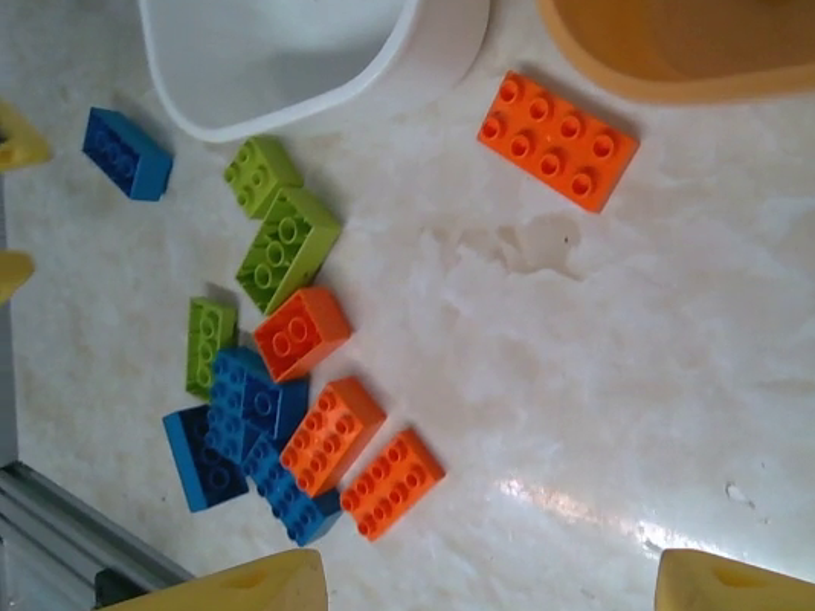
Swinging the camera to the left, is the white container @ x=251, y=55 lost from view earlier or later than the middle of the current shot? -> later
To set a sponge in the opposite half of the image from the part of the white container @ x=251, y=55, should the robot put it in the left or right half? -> right
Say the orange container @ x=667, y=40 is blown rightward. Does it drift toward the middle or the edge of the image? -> the edge
